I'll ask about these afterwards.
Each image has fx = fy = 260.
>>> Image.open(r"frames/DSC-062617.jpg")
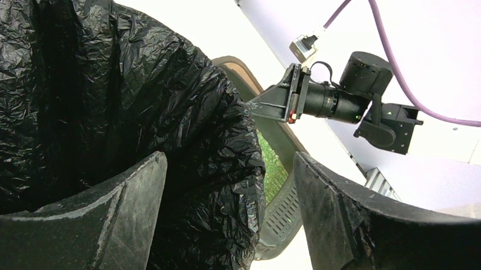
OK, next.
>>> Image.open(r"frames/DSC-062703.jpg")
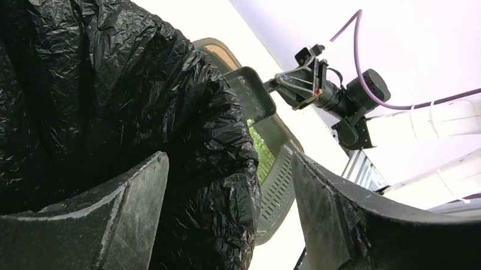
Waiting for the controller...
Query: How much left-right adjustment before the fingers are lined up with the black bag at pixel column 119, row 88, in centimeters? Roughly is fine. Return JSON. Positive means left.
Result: {"left_cm": 9}
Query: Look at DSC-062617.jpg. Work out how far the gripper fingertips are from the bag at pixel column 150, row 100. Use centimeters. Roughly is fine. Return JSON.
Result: {"value_cm": 12}
